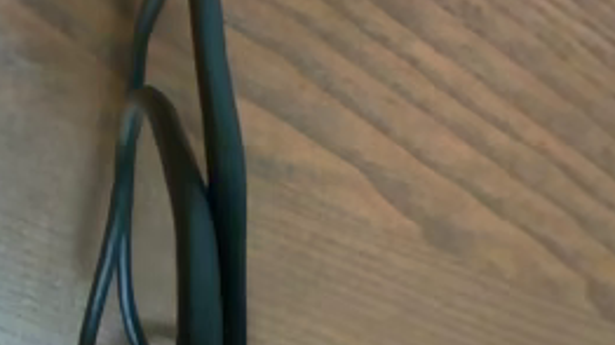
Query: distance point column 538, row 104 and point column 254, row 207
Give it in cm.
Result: That's roughly 11.4 cm.
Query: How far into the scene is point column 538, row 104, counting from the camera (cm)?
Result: 29.4 cm.
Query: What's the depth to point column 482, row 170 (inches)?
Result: Somewhere near 11.3 in.
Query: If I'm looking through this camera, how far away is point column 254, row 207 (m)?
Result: 0.253 m from the camera.
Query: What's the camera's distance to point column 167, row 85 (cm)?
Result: 23.7 cm or so.
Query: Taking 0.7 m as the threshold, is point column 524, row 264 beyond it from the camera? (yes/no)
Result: no
